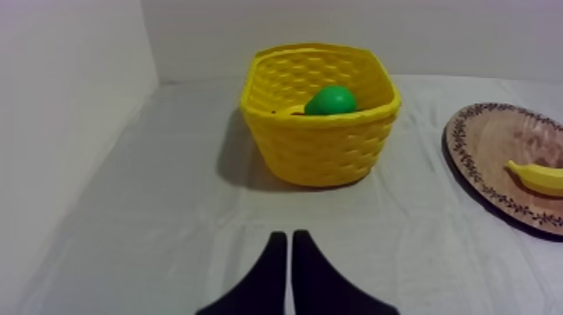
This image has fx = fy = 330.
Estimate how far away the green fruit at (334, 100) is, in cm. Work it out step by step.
Real size: about 6.9 cm
Opposite edges: (309, 100), (356, 100)
Apparent size = 356 - 309 = 47 px
Depth = focal length * real size / apparent size = 330 * 6.9 / 47 = 48.4 cm
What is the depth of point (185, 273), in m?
0.315
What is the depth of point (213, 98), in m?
0.618
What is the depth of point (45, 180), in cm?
35.4
